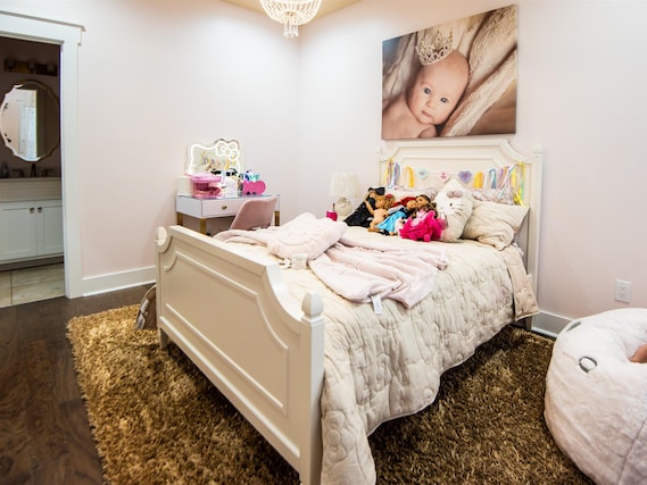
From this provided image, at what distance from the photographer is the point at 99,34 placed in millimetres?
3359

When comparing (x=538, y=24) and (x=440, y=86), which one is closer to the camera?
(x=538, y=24)

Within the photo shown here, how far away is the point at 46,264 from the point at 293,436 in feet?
14.0

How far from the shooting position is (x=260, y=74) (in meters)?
4.36

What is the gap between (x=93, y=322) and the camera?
2.91 meters

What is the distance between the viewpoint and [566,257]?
2.64 meters

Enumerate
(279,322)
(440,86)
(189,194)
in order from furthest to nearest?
(189,194)
(440,86)
(279,322)

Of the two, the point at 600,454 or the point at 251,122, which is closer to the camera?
the point at 600,454

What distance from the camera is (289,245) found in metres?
2.15

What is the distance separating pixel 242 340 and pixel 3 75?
453cm

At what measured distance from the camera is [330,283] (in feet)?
5.54

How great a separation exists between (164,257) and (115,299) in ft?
4.46

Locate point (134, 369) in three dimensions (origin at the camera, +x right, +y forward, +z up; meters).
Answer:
(-1.02, 2.26, -0.69)

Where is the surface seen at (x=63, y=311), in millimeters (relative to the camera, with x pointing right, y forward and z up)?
(-1968, 3163, -525)

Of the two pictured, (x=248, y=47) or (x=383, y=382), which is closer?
(x=383, y=382)

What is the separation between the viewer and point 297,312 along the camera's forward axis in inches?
51.7

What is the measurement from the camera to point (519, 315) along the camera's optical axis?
2.49 m

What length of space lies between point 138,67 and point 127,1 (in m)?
0.52

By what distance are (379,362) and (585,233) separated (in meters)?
1.85

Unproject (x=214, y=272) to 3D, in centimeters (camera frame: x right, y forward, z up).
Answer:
(-47, 180, -13)

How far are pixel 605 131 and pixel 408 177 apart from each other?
1461 mm

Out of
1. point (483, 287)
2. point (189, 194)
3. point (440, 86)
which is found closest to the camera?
point (483, 287)

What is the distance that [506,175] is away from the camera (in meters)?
2.84
